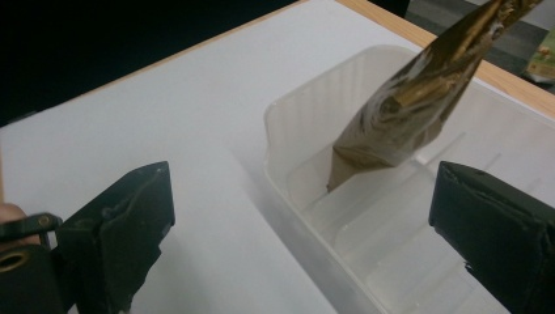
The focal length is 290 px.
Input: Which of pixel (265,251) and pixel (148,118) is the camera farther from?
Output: Pixel (148,118).
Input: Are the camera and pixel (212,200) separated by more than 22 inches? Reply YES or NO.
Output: NO.
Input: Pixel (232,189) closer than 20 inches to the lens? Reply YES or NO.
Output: YES.
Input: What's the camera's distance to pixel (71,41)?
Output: 14.2 inches.
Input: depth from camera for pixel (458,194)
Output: 3.0 inches.
